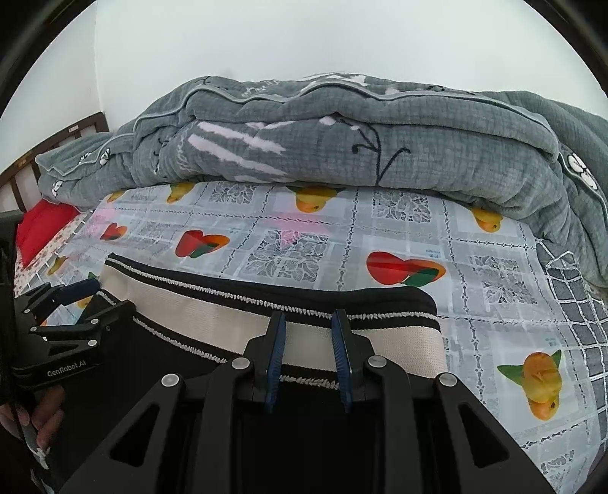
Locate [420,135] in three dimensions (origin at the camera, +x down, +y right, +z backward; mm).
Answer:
(-140, 127, -218)

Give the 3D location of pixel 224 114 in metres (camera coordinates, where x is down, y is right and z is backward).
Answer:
(-0.222, -0.129, -0.295)

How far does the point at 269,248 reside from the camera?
0.844 ft

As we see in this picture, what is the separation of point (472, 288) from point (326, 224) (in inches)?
7.08

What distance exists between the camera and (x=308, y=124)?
25.8cm

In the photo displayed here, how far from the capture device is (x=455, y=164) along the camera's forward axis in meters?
0.22

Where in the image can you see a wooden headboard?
(57, 140)

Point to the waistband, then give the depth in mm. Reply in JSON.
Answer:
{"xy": [212, 315], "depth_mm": 137}

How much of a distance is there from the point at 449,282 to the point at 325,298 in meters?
0.14

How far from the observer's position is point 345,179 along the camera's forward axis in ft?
0.91

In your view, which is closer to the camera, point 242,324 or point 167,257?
point 242,324

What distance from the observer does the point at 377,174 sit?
256 mm

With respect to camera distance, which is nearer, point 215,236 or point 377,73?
point 215,236

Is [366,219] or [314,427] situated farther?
[366,219]

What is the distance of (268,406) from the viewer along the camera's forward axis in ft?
0.21

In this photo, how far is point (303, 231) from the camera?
275 millimetres

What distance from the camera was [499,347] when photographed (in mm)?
132

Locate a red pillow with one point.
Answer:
(41, 228)

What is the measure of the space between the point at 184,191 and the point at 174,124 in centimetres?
17.5

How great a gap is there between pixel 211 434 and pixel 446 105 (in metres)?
0.32
